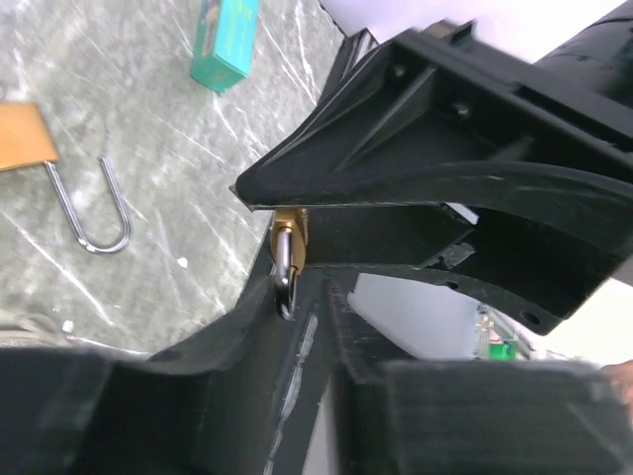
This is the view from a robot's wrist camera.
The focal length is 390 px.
Please tell me the depth of the point at 511,264 as seen from the camera. Answer in mm. Roughly is fine.
Roughly 154 mm.

i need the depth for the point at 605,227
Answer in mm. Roughly is fine.
Roughly 99 mm.

How far off is the point at 265,266 from whoever took this picture, in mm? Roughly is fine.
Roughly 437 mm.

Where along the depth axis is the point at 46,416, counting from the camera, in mm? Roughly is fine.
Roughly 31 mm.

Which one is more in the foreground, the point at 240,247 or the point at 490,294?
The point at 490,294.

Looking at this photo, what's the depth of the point at 209,365, in mm? Roughly is fine.
Roughly 68 mm.

